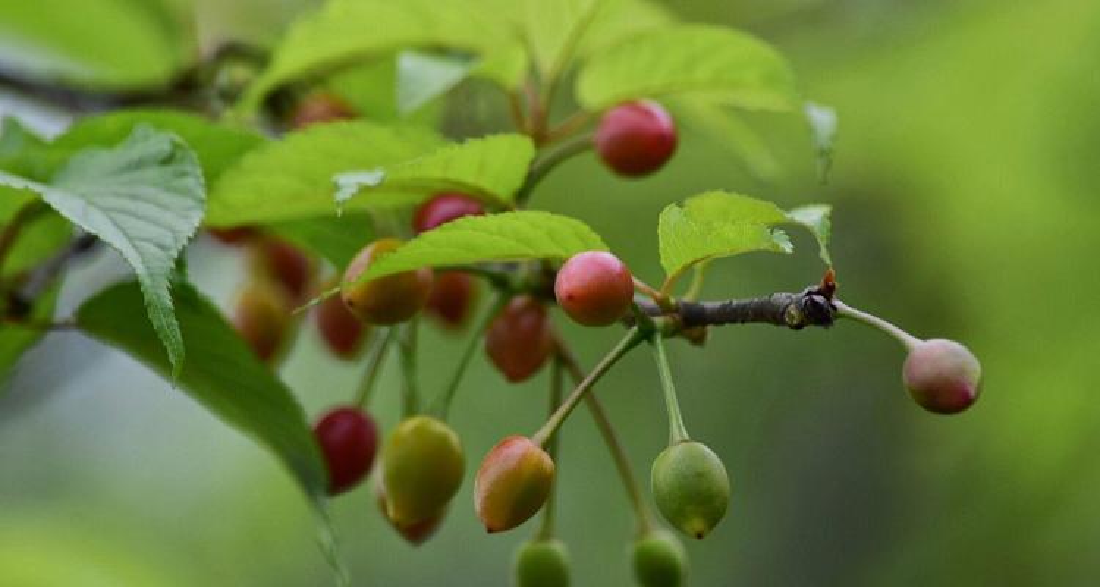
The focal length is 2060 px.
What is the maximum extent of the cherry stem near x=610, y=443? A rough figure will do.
1 inch
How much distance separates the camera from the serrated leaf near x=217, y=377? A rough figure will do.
10 inches
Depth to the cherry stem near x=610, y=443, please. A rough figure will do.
10 inches
